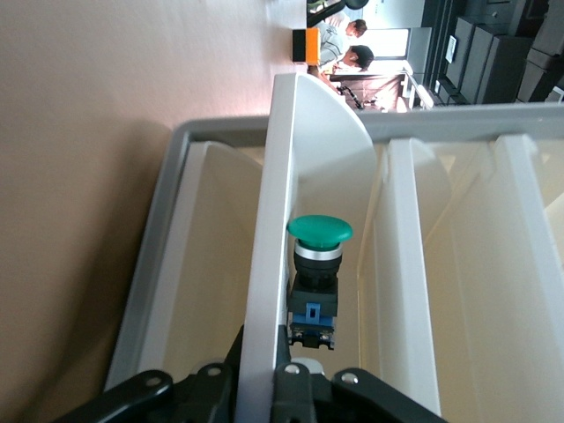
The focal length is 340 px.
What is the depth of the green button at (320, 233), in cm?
20.4
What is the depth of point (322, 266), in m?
0.200
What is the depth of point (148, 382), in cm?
10.9
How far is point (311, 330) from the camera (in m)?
0.204
